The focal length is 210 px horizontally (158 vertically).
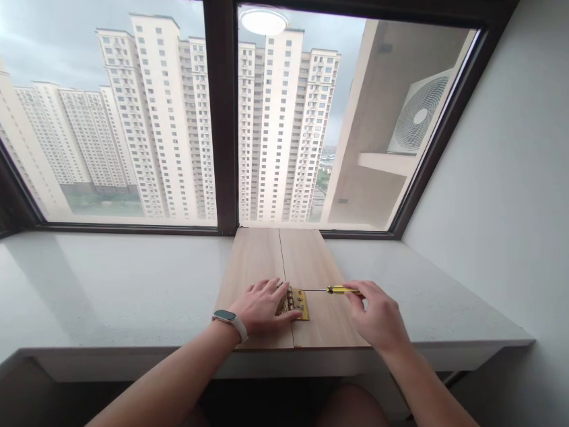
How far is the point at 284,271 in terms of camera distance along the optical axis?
60.6 cm

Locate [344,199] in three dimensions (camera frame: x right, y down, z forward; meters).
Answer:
(0.496, -0.159, 1.772)

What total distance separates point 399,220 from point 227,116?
832 mm

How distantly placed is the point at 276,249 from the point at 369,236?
482 mm

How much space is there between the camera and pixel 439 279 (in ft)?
2.284

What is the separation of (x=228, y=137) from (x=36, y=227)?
2.996 ft

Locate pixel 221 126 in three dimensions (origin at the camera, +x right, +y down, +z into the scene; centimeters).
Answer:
(-19.5, -35.2, 64.7)

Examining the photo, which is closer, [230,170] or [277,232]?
[230,170]

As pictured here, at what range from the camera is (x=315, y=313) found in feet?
1.556

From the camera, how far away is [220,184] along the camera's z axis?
0.742 meters

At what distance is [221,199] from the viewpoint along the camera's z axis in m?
0.771

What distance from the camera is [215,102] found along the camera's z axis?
0.613 meters

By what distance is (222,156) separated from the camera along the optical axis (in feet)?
2.265

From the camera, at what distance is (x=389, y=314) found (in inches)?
12.70

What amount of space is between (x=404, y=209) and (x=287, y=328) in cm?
75.1

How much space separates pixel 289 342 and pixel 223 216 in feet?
1.852

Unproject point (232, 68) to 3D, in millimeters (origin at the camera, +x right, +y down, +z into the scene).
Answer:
(-143, -519, 578)

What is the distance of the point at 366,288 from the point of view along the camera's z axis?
0.358m

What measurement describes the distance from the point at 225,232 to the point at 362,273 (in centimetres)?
56.8
